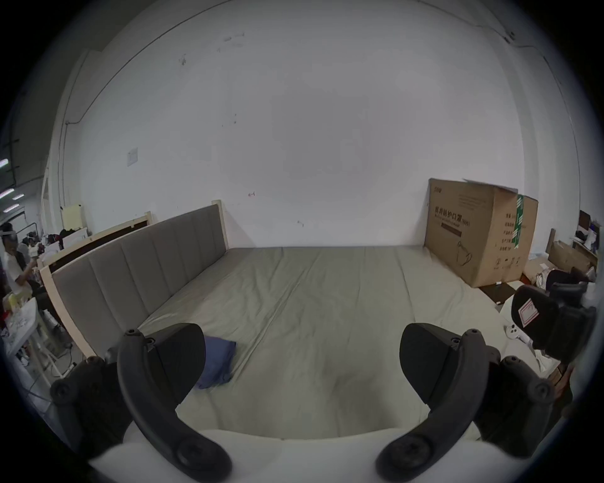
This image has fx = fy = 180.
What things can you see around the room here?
A bed, folded blue cloth, cardboard box, white wall and gripper parts
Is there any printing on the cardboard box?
Yes, there is.
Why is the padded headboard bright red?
It isn't red; the headboard is grey.
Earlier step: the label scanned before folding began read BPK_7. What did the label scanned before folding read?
The scanned label read BPK_7.
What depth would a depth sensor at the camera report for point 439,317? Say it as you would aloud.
Forty-nine centimetres
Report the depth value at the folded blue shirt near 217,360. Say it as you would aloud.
Forty-one centimetres
